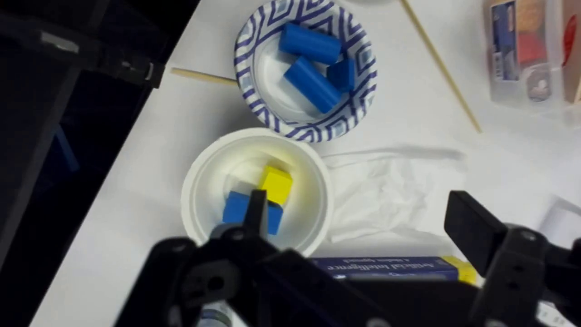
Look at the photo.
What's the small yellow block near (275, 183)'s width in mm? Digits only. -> 36
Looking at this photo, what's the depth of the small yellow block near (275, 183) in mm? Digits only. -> 382
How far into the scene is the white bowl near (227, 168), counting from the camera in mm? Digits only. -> 378
